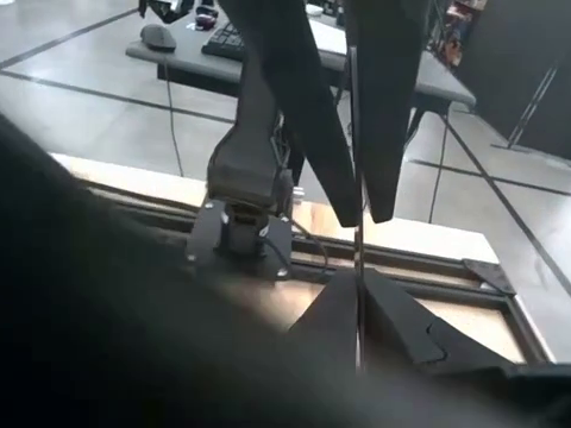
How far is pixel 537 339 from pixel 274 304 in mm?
333

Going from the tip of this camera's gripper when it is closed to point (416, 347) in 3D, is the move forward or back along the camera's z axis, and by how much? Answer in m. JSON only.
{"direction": "back", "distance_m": 0.047}

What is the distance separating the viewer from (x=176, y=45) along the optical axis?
0.91m

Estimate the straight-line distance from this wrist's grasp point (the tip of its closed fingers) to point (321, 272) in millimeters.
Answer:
382

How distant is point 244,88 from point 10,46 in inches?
139.64

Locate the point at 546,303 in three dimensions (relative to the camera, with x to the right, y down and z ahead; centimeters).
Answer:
(135.0, 46.5, 186.9)

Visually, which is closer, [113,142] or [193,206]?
[193,206]

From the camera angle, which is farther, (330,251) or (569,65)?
(569,65)

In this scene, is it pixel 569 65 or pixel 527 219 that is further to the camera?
pixel 569 65

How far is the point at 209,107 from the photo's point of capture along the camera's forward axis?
2956 millimetres

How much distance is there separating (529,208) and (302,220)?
2767 mm

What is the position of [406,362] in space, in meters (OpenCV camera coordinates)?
(0.020, 0.024, 0.062)

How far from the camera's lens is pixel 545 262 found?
7.155ft

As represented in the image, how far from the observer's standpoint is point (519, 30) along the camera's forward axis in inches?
137.97

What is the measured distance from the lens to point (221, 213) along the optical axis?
488 mm

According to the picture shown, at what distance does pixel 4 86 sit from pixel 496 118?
13.525 feet

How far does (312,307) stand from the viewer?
7.9 cm

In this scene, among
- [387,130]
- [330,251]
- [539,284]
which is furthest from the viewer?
[539,284]

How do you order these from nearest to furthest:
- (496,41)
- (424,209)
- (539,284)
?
(539,284)
(424,209)
(496,41)

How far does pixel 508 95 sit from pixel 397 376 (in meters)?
4.37

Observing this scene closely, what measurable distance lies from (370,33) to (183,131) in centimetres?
263.8

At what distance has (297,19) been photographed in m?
0.07

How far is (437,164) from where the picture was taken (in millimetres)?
2989

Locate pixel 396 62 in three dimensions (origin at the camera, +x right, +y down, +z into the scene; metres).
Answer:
(0.021, -0.028, 0.070)

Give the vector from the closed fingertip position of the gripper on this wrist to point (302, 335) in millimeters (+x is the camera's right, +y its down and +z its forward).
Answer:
(-17, 2, -42)

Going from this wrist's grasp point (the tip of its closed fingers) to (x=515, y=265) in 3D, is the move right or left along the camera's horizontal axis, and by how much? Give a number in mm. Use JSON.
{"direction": "right", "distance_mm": 1295}

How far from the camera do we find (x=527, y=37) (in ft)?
11.19
